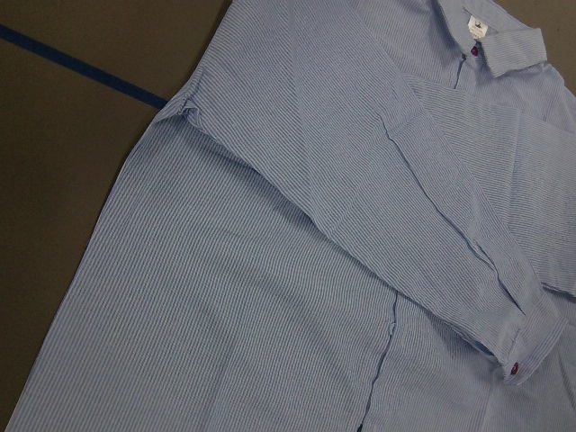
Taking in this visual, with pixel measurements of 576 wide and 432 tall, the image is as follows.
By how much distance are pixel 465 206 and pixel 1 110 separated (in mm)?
420

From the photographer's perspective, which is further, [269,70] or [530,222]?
[530,222]

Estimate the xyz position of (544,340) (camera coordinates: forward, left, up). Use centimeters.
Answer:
(44.7, -27.4, -13.1)

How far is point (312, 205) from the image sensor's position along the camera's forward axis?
0.37 meters

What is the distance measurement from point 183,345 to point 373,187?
0.722 ft

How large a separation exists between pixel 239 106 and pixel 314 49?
3.94 inches

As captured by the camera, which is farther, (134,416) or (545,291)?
(545,291)

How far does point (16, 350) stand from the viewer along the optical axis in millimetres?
285

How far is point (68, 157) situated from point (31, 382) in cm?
16.0

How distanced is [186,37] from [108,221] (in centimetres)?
16.9

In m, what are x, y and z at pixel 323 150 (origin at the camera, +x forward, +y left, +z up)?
(0.385, -0.032, 0.062)

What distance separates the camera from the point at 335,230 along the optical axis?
14.92 inches

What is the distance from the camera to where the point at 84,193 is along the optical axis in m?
0.31

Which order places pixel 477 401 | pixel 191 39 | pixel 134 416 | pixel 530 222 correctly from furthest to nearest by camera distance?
1. pixel 530 222
2. pixel 477 401
3. pixel 191 39
4. pixel 134 416

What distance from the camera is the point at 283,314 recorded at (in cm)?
35.3

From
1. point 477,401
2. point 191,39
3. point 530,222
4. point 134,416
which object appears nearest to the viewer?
point 134,416

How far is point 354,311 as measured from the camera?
0.38 metres

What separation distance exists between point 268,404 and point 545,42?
537 millimetres

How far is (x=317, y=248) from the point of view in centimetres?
37.3

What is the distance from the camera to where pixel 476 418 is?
41.0cm

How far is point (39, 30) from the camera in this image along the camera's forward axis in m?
0.32

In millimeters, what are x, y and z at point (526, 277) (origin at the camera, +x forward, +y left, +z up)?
(453, -259, -64)
